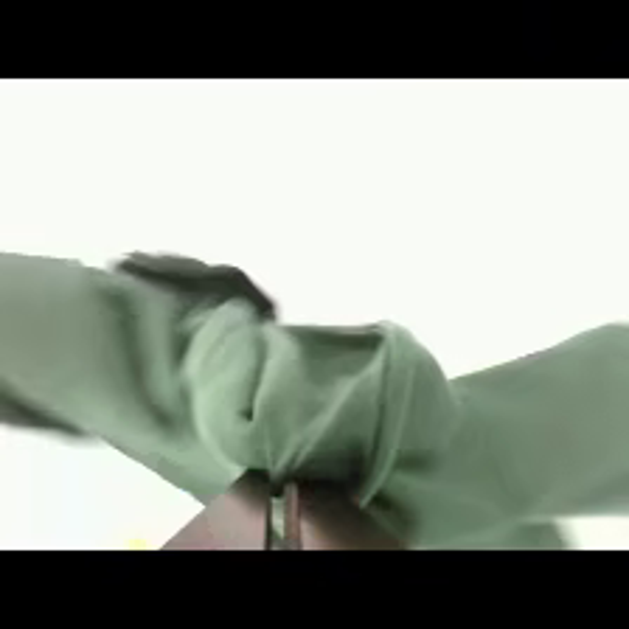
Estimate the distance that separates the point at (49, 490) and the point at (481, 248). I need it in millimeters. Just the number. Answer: 486
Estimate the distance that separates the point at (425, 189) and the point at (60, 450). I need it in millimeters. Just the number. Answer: 438
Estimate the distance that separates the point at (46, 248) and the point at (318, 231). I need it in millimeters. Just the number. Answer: 346
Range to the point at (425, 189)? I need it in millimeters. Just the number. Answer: 433
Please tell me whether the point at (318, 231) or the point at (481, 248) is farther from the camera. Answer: point at (318, 231)
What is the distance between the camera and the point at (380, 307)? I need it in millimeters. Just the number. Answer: 454
